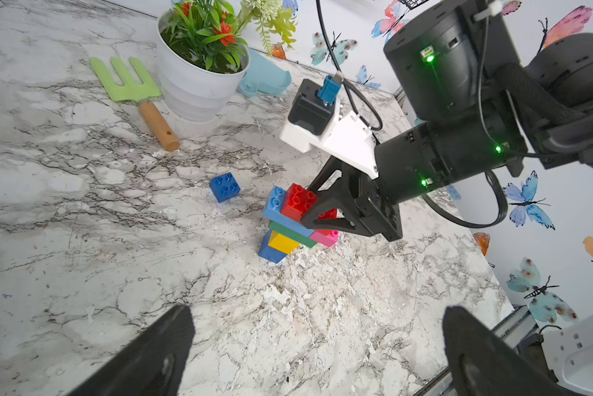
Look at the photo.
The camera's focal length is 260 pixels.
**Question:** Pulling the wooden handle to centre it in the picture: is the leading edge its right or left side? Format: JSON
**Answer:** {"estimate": "right"}

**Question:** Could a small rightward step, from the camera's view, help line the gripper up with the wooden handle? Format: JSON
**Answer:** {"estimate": "no"}

